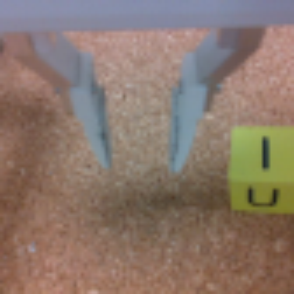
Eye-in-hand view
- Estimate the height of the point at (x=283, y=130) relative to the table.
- 0.037 m
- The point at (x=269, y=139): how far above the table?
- 0.036 m
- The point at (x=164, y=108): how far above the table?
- 0.000 m
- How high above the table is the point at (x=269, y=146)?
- 0.036 m
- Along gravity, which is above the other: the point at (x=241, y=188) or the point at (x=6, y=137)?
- the point at (x=241, y=188)
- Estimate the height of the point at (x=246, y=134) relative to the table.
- 0.036 m
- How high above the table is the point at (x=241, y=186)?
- 0.030 m
